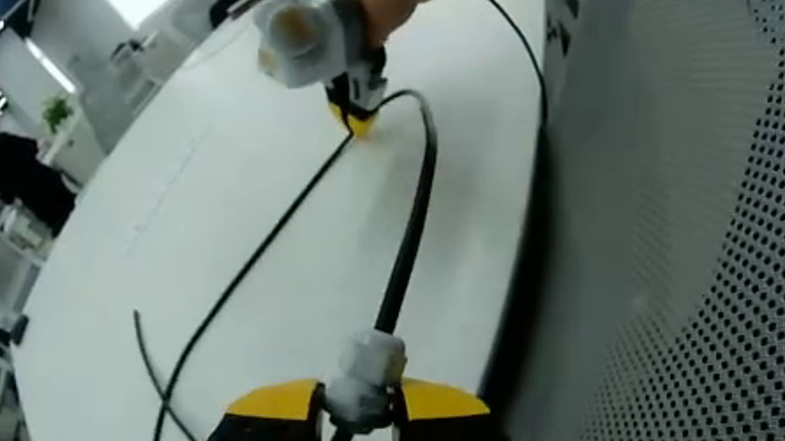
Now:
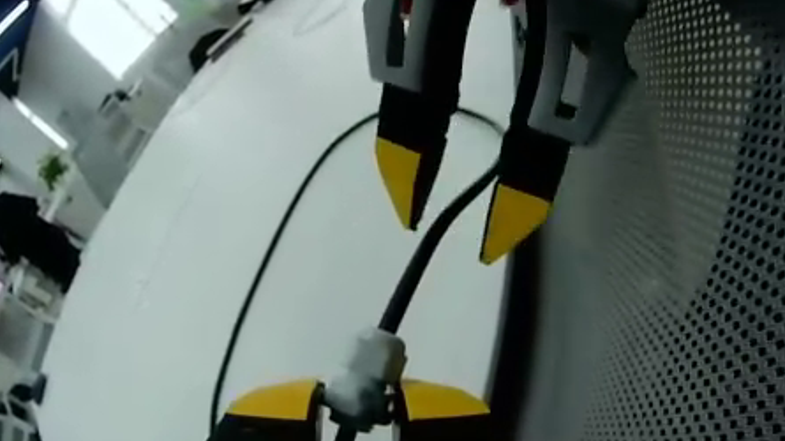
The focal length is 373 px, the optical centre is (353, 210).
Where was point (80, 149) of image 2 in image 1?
[87, 94]
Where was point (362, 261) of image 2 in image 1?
[367, 233]
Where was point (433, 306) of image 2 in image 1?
[435, 286]
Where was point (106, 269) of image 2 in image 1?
[100, 215]
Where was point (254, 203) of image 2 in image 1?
[261, 163]
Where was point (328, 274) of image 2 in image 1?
[331, 242]
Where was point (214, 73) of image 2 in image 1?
[232, 31]
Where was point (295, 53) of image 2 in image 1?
hidden
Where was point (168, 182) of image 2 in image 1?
[174, 134]
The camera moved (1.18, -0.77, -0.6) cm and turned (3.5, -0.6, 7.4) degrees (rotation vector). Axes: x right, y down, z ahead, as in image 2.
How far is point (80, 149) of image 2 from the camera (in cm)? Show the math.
In image 1: (87, 94)
Lens distortion: too large to triangulate
Depth by eye ≈ 131.3 cm
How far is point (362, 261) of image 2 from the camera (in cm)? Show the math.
In image 1: (367, 233)
Lens distortion: small
With the camera's turn undone = (367, 233) rotated by (-3.5, 0.6, -7.4) degrees = (375, 254)
Parallax in x = 375 - 362 = 13 px
Pixels from centre = 375 - 353 = 22 px
Depth = (focal length × move right - pixels from centre × move ahead) / parallax = (373 × 1.18 - 22 × (-0.6)) / 13 = (440.14 - (-13.2)) / 13 = 453.34 / 13 = 34.9 cm
